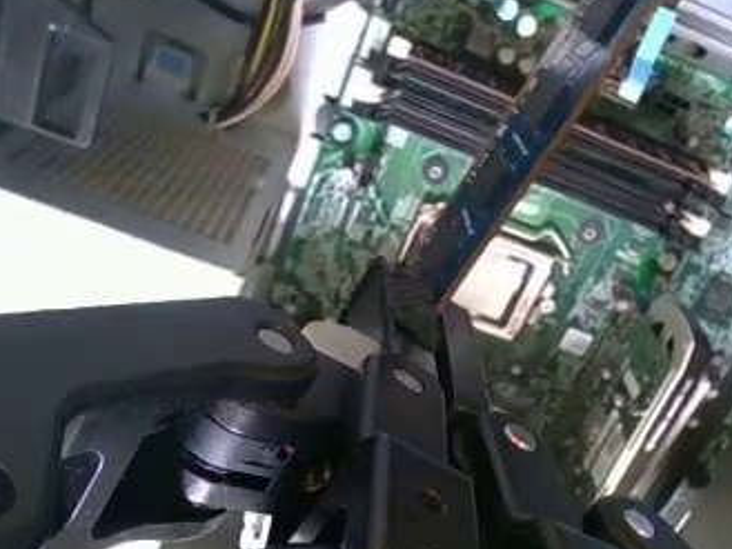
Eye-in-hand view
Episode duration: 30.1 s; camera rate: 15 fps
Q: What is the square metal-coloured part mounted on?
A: The green circuit board.
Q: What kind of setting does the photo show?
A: It shows the inside of an open computer case with a green circuit board.
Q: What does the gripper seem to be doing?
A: It seems to be holding a memory stick to put it into or take it out of a slot on the board.
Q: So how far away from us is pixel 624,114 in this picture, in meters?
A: I'd say 0.369 meters.
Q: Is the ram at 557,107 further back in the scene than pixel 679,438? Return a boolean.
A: False
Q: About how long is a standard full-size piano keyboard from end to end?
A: A full 88-key piano keyboard is about 1.2 metres long.
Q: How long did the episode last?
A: 30.1 seconds.
